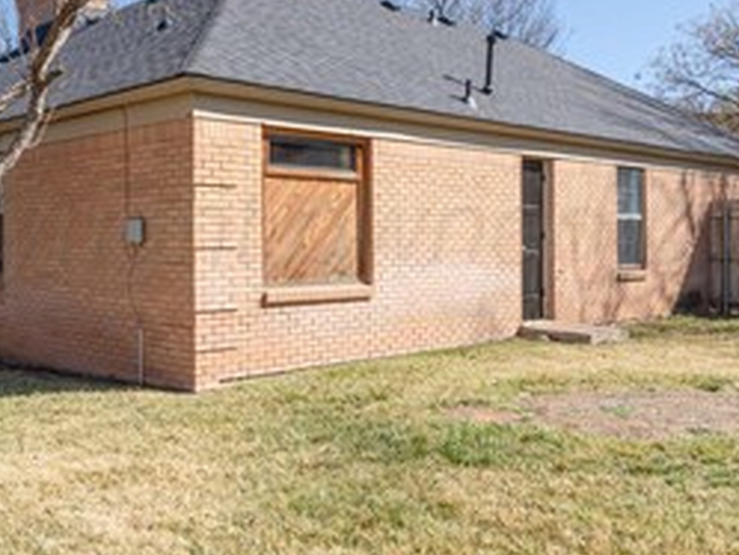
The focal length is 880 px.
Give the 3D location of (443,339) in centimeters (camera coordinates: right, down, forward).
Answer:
(84, 74, 1106)

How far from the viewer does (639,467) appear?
225 inches

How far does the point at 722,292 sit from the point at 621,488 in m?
12.6

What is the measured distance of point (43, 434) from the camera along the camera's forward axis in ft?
21.2

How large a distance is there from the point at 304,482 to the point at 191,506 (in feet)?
2.48

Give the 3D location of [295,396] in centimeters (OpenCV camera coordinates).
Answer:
(-70, 105, 788)

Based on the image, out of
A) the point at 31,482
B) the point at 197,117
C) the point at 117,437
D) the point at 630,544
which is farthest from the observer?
the point at 197,117

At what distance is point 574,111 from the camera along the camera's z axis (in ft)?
45.9

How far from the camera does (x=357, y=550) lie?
4225 millimetres

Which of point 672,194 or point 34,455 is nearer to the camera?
point 34,455

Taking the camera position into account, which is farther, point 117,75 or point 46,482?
point 117,75

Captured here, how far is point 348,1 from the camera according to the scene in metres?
13.2

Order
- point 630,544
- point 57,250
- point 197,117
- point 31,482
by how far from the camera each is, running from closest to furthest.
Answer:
point 630,544 < point 31,482 < point 197,117 < point 57,250

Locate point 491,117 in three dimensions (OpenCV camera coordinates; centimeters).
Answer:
(148, -205, 1145)

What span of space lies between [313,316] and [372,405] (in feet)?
6.83

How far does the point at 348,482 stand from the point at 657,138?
37.7ft

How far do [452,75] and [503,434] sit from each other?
7129 millimetres

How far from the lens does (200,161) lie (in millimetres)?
8169

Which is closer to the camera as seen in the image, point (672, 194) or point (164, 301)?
point (164, 301)

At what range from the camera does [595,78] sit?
17.2 m

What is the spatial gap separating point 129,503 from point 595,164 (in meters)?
10.6

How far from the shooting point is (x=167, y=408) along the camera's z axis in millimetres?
7425

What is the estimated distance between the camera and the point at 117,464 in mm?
5666
